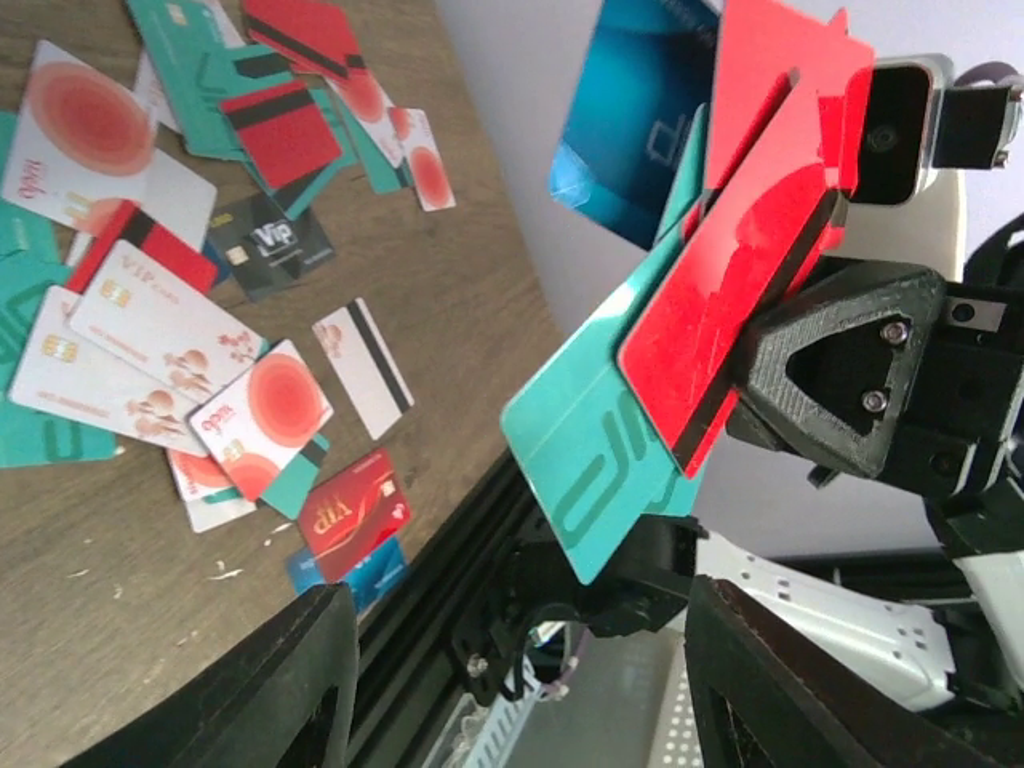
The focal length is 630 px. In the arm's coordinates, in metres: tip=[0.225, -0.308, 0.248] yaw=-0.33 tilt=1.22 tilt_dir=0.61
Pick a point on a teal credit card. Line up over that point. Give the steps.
Teal credit card: at (596, 463)
Going straight down, the gripper lands: left of the picture
Offset right in the picture: about 0.020 m
Offset up in the picture: about 0.029 m
Picture right, in the arm's axes = (cos(yaw), sin(yaw)) = (cos(-0.33), sin(-0.33)) = (0.946, -0.324)
Picture up, in the arm's axes = (-sin(yaw), cos(yaw)) = (0.324, 0.946)
Move = offset right * picture right + offset up * picture up = 0.020 * (0.946, -0.324) + 0.029 * (0.324, 0.946) = (0.028, 0.021) m
Goal = tip + move = (0.225, -0.308) + (0.028, 0.021) = (0.253, -0.287) m
Length of the move = sqrt(0.028^2 + 0.021^2) = 0.035 m
Lined up before the move (within 0.02 m)? 0.035 >= 0.02, so no
